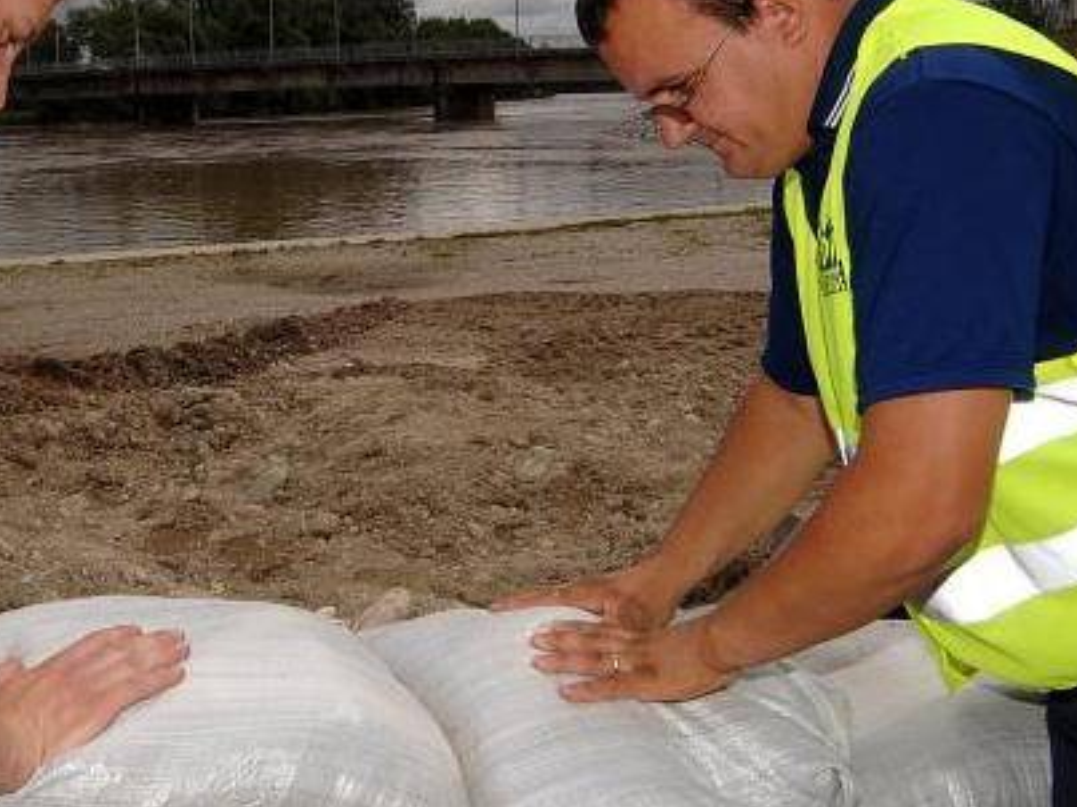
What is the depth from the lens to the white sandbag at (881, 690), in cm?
298.8
